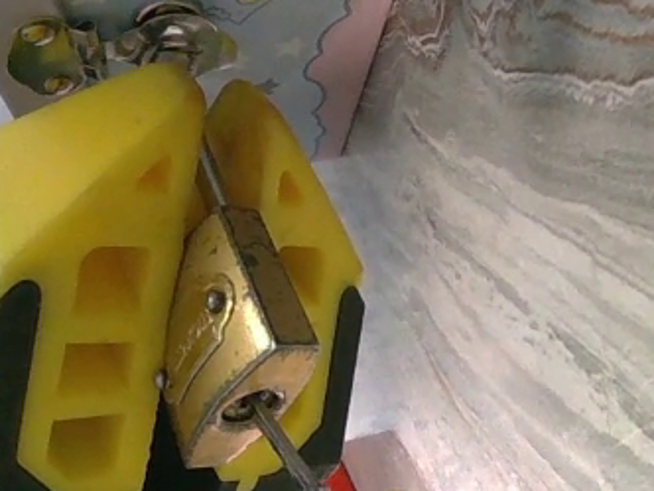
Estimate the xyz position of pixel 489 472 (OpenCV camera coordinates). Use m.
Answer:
(0.032, 0.045, 0.152)

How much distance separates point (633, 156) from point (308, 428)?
75 mm

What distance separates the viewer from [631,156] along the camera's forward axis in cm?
8.3

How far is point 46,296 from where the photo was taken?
10.1 centimetres

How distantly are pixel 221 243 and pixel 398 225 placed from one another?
0.243 ft

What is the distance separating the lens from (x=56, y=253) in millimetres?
101

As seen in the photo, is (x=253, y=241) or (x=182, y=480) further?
(x=182, y=480)

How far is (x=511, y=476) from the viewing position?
14.1 centimetres

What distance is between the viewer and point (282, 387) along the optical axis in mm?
110

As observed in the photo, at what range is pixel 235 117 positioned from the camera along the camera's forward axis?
0.401 ft

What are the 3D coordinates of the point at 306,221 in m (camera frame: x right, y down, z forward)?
(-0.003, -0.004, 0.126)

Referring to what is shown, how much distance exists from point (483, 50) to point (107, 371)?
0.237 ft

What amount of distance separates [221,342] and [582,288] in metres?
0.050

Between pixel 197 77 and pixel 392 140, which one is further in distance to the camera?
pixel 392 140

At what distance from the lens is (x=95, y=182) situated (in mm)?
102

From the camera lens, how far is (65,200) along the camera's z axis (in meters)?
0.101

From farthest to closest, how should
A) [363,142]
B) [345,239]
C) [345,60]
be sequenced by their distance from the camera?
[363,142]
[345,60]
[345,239]

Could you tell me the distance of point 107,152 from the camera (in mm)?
105

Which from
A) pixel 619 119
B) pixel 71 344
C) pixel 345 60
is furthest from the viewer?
pixel 345 60

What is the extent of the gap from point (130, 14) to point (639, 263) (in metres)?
0.085

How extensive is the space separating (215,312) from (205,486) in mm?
37

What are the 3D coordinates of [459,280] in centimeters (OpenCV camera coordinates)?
(2.5, 0.7, 14.5)

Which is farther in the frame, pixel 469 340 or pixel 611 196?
pixel 469 340
